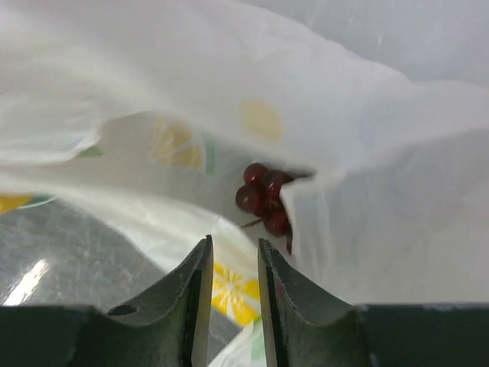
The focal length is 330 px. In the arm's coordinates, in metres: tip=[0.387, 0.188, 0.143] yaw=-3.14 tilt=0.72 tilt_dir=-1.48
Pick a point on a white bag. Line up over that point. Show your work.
White bag: pixel (233, 77)
Where the gripper would land: (245, 212)
Error right in the picture ≈ -0.013 m
Error up in the picture ≈ 0.104 m
Picture right, in the arm's axes = (cos(yaw), sin(yaw)) = (cos(-3.14), sin(-3.14)) = (-1.000, -0.002)
Picture up, in the arm's axes = (-sin(yaw), cos(yaw)) = (0.002, -1.000)
Move = error right * picture right + error up * picture up = -0.013 * (-1.000, -0.002) + 0.104 * (0.002, -1.000) = (0.013, -0.104) m
New position = tip + move = (0.387, 0.188) + (0.013, -0.104) = (0.400, 0.084) m
Distance to move = sqrt(0.013^2 + (-0.104)^2) = 0.105 m
Lined up before the move (within 0.02 m)? 0.105 >= 0.02, so no
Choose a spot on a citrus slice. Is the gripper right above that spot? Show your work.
Citrus slice: pixel (236, 292)
Where the gripper would land: (245, 212)
Error right in the picture ≈ -0.004 m
Error up in the picture ≈ -0.043 m
Picture right, in the arm's axes = (cos(yaw), sin(yaw)) = (cos(-3.14), sin(-3.14)) = (-1.000, -0.002)
Picture up, in the arm's axes = (-sin(yaw), cos(yaw)) = (0.002, -1.000)
Move = error right * picture right + error up * picture up = -0.004 * (-1.000, -0.002) + (-0.043) * (0.002, -1.000) = (0.004, 0.043) m
New position = tip + move = (0.387, 0.188) + (0.004, 0.043) = (0.391, 0.231) m
Distance to move = sqrt(0.004^2 + 0.043^2) = 0.043 m
Lined up (within 0.02 m)? 0.043 >= 0.02, so no
